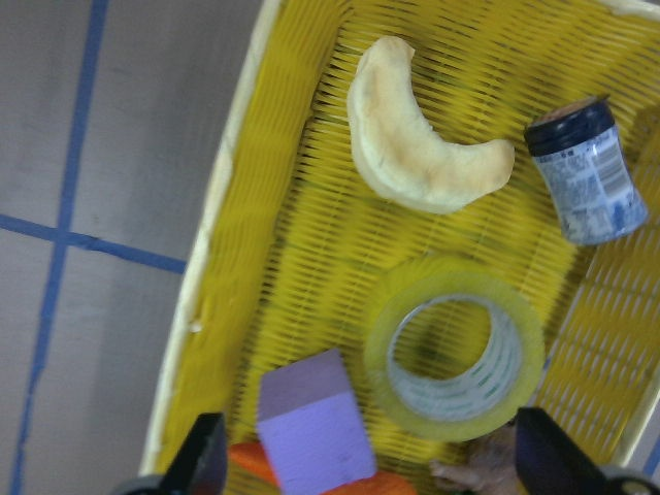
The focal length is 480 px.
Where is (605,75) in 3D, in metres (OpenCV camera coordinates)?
(0.172, -0.108, 0.298)

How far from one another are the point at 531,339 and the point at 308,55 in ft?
0.712

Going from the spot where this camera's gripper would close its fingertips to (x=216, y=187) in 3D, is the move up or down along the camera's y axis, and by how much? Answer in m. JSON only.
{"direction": "up", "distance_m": 0.091}

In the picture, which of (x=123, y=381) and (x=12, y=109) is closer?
(x=12, y=109)

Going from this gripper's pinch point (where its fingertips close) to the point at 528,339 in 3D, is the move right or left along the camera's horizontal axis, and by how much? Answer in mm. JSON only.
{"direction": "right", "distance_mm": 107}

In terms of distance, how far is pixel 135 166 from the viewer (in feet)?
1.055

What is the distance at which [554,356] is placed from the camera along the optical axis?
13.66 inches

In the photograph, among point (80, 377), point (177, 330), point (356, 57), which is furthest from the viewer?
point (80, 377)

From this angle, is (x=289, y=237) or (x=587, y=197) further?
(x=289, y=237)

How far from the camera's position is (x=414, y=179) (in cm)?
27.6

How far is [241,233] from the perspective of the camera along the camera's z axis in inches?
11.30

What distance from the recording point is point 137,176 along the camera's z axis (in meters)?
0.323

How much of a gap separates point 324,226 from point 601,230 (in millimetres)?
169

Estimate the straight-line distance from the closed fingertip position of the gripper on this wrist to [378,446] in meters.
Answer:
0.205

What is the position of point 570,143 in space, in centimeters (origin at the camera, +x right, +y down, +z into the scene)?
(13.6, -6.0, 27.1)

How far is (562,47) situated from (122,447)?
0.413 m

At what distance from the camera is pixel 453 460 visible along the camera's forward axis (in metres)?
0.349

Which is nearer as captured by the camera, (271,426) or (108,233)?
(271,426)

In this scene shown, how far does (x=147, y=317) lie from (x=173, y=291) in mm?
28

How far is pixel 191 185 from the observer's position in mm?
324

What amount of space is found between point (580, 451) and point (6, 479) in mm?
426

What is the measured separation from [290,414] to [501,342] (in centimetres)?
14.6

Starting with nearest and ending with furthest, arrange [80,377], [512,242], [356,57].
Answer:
[356,57] < [512,242] < [80,377]

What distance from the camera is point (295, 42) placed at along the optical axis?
0.883ft

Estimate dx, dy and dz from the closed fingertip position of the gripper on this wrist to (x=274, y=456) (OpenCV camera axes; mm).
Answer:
(-45, 64, 120)

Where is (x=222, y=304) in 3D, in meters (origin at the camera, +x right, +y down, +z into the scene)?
(-0.067, 0.034, 0.293)

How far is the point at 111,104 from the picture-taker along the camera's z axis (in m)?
0.313
